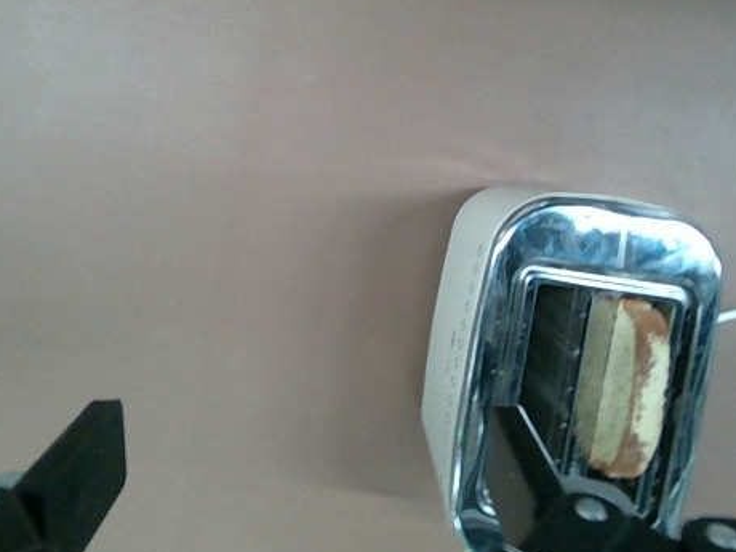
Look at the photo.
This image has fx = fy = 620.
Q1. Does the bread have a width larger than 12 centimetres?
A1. No.

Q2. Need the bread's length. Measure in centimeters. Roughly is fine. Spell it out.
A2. Eleven centimetres.

